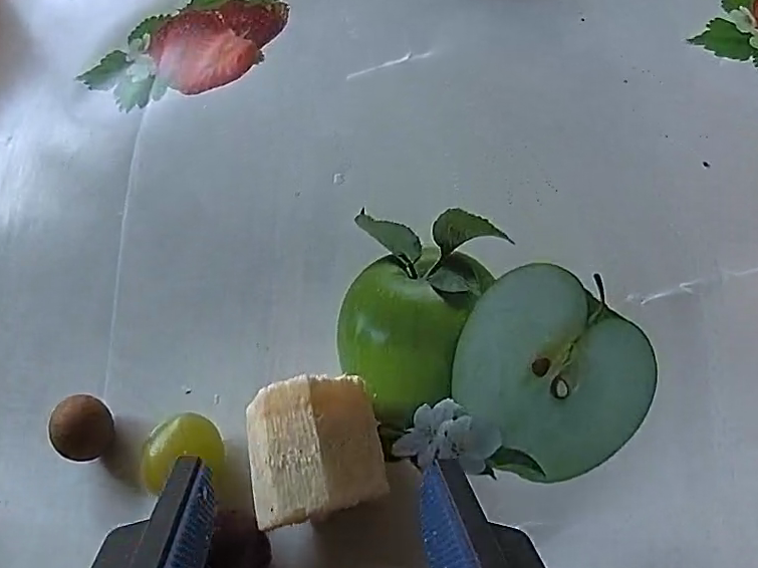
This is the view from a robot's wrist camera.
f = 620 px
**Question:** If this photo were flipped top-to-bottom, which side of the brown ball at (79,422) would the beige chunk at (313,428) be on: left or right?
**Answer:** right

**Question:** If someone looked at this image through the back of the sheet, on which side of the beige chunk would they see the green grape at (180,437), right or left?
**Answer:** right

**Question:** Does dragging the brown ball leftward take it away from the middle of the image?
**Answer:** yes

